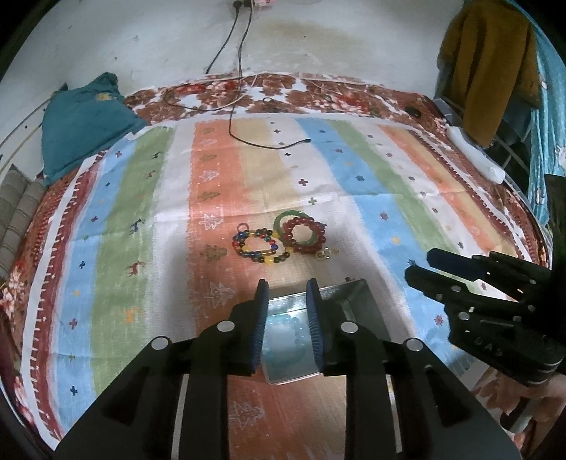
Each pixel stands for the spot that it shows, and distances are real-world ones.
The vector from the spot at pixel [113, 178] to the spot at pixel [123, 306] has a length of 349 mm.
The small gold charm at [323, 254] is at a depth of 343 mm.
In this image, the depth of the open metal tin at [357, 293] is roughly 263 mm.
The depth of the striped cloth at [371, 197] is 438 mm.
